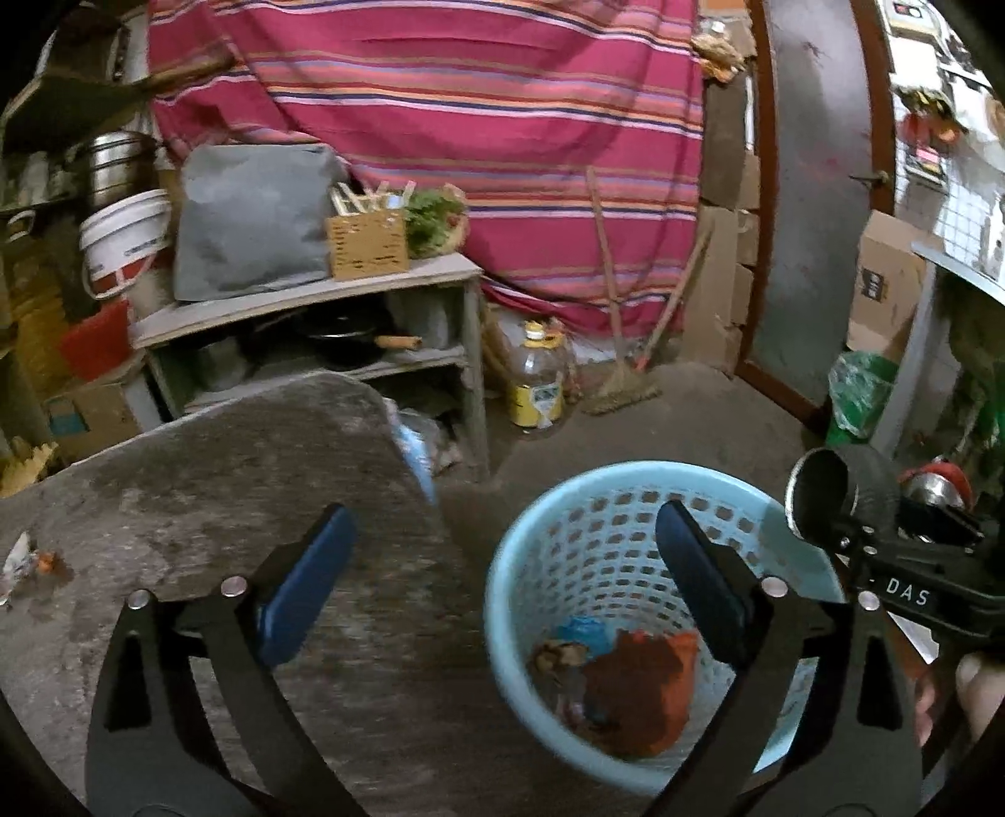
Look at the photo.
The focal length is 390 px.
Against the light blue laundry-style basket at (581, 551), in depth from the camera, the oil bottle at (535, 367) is farther.
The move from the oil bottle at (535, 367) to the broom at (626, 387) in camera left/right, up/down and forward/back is 34.0cm to the right, 4.7cm down and 22.3cm forward.
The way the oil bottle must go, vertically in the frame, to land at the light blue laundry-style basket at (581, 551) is down.
